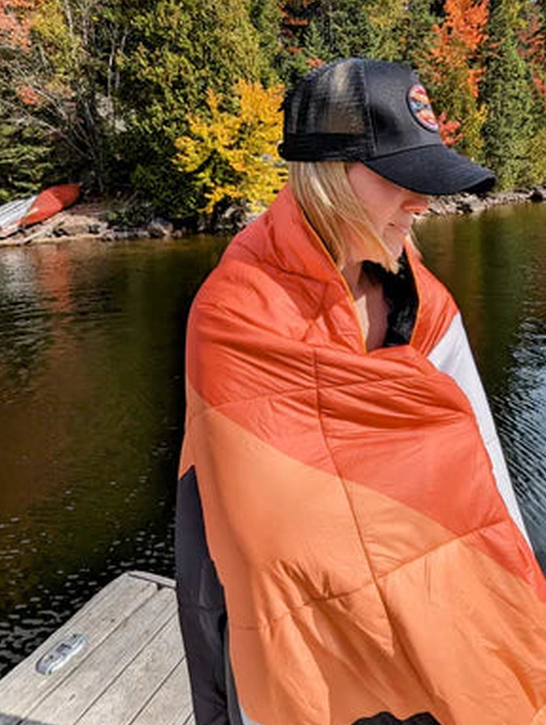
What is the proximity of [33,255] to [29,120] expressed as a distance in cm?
626

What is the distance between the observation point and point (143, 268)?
15.1 m

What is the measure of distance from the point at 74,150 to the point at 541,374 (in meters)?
19.9

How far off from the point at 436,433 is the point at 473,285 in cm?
1191

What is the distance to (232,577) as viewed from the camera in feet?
3.41

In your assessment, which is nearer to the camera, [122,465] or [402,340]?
[402,340]

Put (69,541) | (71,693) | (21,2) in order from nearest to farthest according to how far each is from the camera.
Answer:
(71,693)
(69,541)
(21,2)

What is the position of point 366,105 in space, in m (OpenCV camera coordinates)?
(0.18, -0.48, 1.01)

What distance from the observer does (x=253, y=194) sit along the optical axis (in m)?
18.7

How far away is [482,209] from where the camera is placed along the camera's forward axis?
25239 millimetres

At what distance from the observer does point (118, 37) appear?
20405 millimetres

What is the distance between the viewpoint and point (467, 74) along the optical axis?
24893mm

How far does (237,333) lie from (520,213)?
25.9 m

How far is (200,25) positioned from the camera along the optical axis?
17.5 meters

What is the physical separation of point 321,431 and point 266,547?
200 mm

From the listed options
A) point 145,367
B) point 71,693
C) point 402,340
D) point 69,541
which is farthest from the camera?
point 145,367

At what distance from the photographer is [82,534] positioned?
5.32m

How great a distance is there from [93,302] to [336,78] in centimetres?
1169

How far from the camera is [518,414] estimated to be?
6532mm

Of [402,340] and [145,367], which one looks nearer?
[402,340]

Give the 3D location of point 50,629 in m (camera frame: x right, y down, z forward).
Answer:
(-1.44, 1.74, 4.39)

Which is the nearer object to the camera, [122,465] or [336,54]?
[122,465]

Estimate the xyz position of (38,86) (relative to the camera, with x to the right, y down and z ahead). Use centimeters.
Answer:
(-810, -983, 2069)
